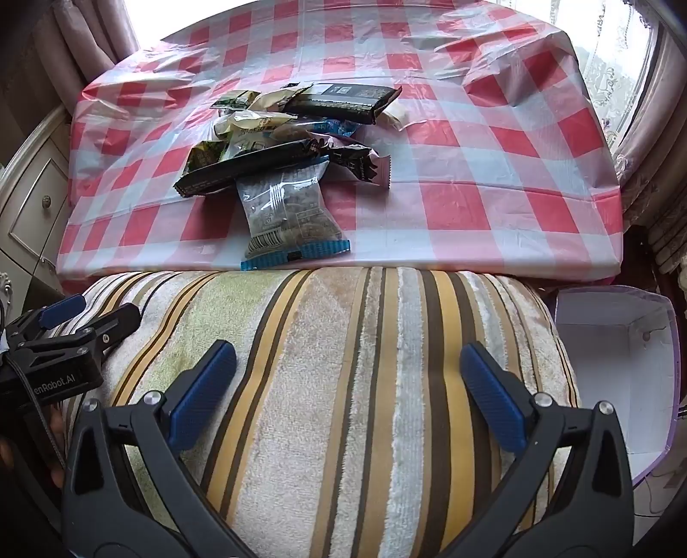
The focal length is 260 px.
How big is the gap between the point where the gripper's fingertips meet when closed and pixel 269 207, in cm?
10.3

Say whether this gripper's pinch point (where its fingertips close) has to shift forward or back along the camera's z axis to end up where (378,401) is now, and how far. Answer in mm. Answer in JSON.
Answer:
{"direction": "back", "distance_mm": 39}

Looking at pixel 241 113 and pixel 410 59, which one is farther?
pixel 410 59

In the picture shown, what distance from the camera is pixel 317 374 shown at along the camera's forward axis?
10.1 cm

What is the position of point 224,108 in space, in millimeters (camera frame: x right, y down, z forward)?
(-161, -208, 276)

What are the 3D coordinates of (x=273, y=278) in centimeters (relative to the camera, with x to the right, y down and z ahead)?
(-4.5, 0.7, 15.6)

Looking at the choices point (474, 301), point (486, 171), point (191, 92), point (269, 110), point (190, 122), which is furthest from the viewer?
point (191, 92)

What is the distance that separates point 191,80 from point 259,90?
0.709ft

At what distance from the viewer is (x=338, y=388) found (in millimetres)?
95

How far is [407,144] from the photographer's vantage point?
0.25 metres

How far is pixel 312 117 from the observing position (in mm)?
243

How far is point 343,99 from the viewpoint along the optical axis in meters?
0.23

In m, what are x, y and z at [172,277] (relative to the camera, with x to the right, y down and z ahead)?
(-0.133, 0.008, 0.171)

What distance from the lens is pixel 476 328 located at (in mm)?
116

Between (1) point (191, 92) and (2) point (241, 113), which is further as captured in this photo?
(1) point (191, 92)

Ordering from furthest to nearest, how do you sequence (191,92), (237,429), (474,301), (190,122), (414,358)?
(191,92) → (190,122) → (474,301) → (414,358) → (237,429)

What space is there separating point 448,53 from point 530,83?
16.3 centimetres

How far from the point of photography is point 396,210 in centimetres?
21.1

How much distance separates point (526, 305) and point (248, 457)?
0.547ft

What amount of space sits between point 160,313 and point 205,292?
1.35 inches

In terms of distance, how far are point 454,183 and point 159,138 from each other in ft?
1.52

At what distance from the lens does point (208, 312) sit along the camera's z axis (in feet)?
0.42

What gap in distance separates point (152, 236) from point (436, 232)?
0.916ft

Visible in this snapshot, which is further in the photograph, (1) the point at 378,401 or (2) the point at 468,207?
(2) the point at 468,207

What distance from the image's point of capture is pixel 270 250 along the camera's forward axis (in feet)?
0.60

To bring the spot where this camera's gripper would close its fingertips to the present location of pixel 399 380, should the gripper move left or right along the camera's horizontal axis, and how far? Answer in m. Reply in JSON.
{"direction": "right", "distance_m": 0.020}

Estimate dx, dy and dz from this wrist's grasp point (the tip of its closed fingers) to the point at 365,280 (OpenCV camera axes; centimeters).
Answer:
(0.9, -2.9, 1.7)
